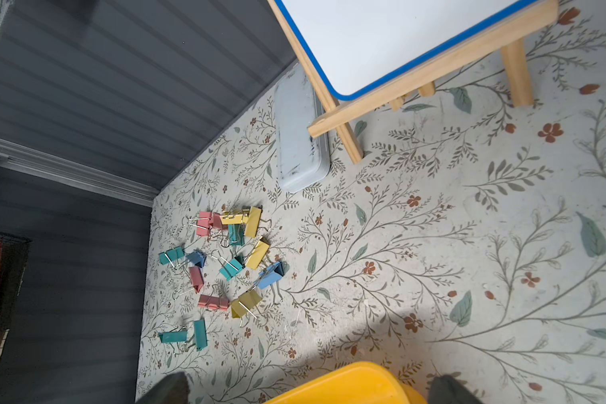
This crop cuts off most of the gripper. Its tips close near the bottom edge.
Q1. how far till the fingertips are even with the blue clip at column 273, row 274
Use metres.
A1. ~0.287 metres

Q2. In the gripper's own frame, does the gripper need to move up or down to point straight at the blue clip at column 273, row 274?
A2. Down

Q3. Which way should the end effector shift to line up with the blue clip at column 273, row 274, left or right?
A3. Left

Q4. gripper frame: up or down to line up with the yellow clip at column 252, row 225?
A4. Down

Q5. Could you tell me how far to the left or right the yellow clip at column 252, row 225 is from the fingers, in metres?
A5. 0.110 metres left

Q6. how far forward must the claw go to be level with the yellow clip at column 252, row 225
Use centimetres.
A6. ~38.0 centimetres

